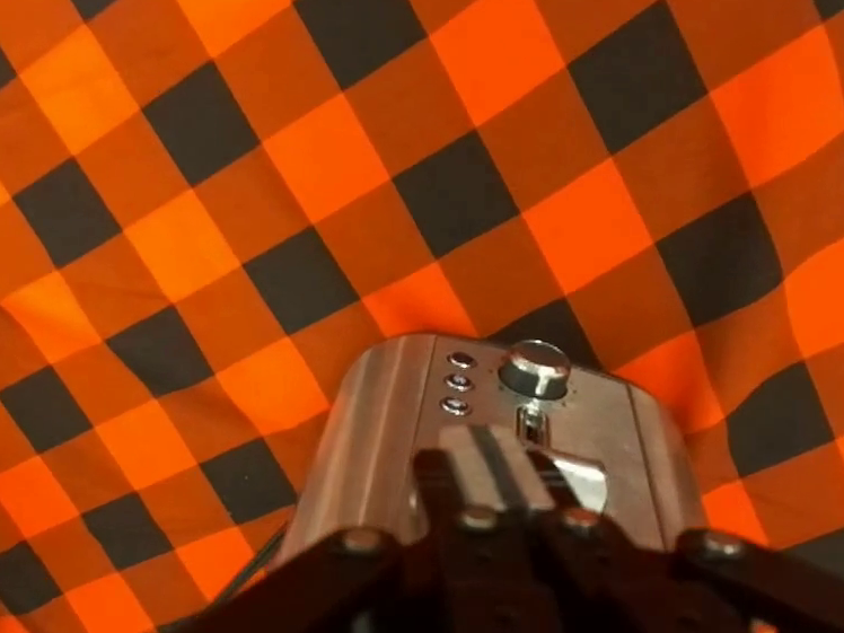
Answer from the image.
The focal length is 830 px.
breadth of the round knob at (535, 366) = 0.025 m
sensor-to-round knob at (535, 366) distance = 0.324 m
